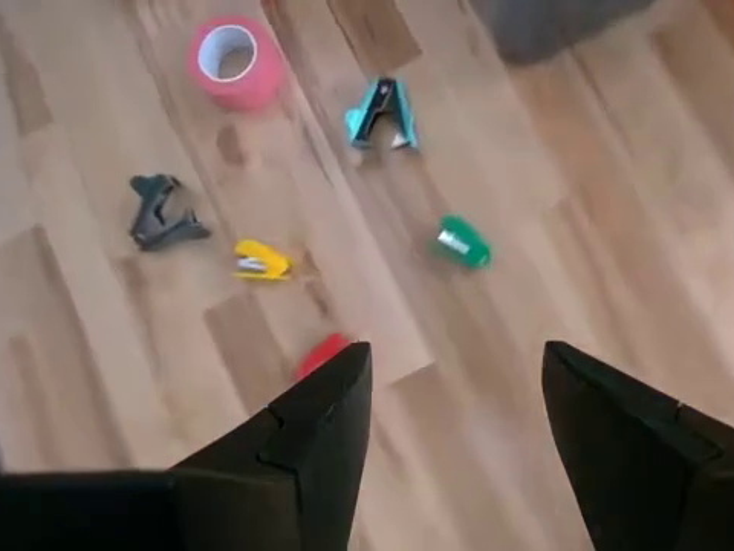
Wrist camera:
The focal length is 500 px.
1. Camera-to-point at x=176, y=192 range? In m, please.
0.38 m.
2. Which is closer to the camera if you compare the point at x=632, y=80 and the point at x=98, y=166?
The point at x=632, y=80.
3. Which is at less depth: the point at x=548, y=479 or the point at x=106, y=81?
The point at x=548, y=479.
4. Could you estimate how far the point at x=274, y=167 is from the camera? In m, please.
0.36 m.
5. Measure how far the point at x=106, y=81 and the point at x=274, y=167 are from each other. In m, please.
0.16 m.
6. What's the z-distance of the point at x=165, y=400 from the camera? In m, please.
0.36 m.
